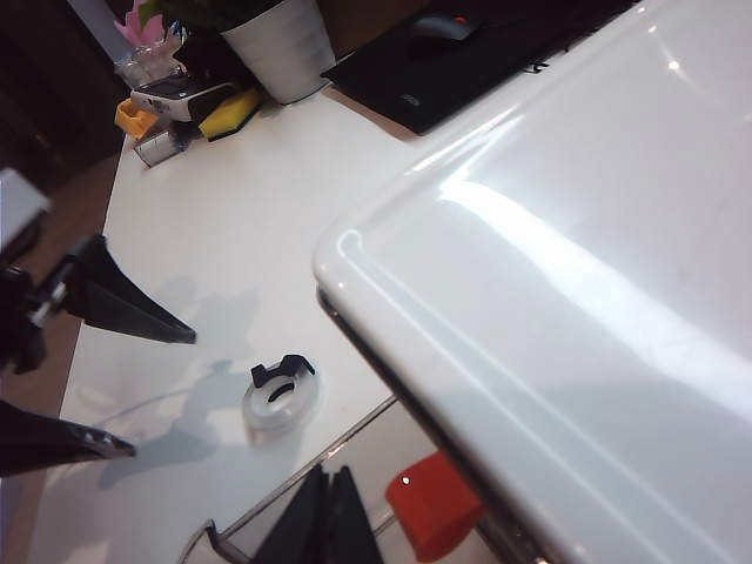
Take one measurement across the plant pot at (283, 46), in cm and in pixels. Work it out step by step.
Physical span ≈ 13.4 cm
Opposite edges: (251, 71), (326, 31)
Apparent span = √((326 - 251)² + (71 - 31)²) = 85 px
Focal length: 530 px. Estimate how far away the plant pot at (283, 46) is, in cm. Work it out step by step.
Distance = focal length · physical span / apparent span = 530 · 13.4 / 85 = 83.6 cm
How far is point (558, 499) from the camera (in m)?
0.066
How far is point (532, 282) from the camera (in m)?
0.096
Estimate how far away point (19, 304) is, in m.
0.301
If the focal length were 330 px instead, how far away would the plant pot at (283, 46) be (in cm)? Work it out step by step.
Distance = focal length · physical span / apparent span = 330 · 13.4 / 85 = 52.0 cm
